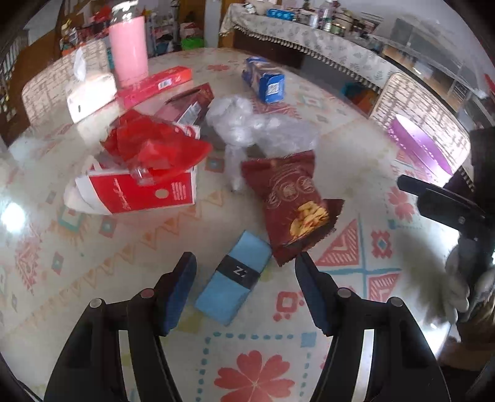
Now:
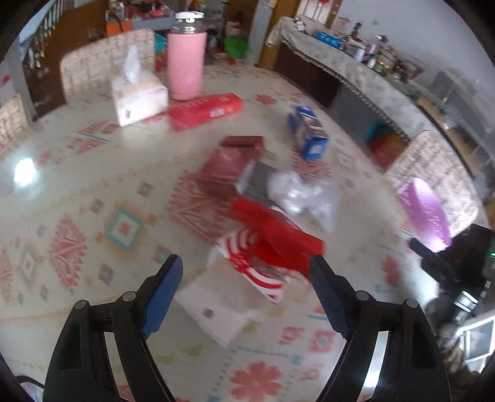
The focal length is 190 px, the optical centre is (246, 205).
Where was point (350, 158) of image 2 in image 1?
[319, 99]
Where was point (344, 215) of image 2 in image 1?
[325, 148]
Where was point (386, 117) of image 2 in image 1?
[354, 74]
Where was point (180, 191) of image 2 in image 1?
hidden
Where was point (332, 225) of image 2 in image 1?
hidden
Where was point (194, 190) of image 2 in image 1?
hidden
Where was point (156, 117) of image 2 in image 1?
[107, 105]
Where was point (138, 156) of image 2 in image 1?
[89, 140]
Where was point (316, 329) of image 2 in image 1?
hidden
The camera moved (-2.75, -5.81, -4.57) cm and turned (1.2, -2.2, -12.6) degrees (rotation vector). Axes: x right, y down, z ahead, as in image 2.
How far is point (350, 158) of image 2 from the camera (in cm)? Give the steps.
In image 1: (319, 99)
Lens distortion: too large to triangulate
Depth by eye ≈ 33.8 cm
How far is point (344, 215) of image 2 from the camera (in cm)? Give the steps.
In image 1: (325, 148)
Lens distortion: too large to triangulate
Depth by eye ≈ 25.7 cm
